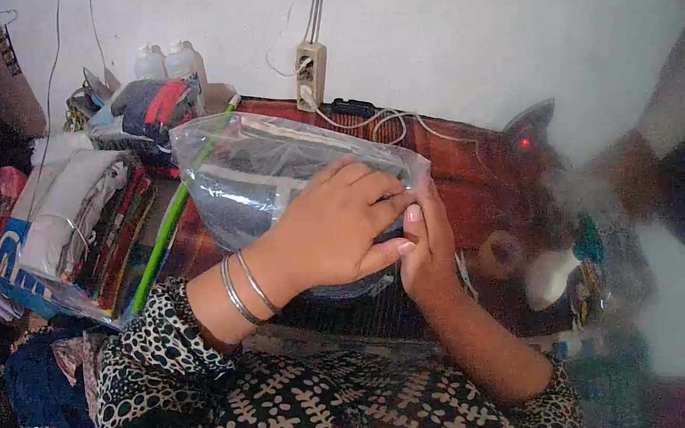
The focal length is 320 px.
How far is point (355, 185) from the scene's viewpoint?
0.894 ft

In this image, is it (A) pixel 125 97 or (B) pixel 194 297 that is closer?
(B) pixel 194 297

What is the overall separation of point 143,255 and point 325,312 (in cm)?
40.9

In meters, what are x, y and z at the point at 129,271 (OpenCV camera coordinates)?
(-0.437, 0.111, 0.541)

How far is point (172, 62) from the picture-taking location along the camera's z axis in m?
0.705

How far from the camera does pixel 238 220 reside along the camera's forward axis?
31.6cm

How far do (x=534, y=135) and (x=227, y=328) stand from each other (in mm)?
822

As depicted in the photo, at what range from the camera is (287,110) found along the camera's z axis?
2.737 feet

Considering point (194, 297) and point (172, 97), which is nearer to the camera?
point (194, 297)

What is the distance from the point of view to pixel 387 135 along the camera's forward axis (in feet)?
2.661

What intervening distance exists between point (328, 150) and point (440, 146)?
0.539 m

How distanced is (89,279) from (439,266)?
55.8cm

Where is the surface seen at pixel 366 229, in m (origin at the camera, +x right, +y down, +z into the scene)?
(0.020, 0.013, 0.265)

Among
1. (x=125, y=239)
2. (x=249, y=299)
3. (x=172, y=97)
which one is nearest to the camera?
(x=249, y=299)

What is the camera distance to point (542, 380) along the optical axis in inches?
10.71

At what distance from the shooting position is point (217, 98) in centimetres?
82.2

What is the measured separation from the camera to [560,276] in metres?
0.496

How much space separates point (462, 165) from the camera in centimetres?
75.0

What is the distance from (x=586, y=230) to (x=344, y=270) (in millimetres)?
580

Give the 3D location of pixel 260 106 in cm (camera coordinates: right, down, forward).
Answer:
(-23.3, -30.7, 85.4)

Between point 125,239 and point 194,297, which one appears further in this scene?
point 125,239

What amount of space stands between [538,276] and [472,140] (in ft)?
1.452

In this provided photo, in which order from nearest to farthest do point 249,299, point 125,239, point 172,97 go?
1. point 249,299
2. point 125,239
3. point 172,97
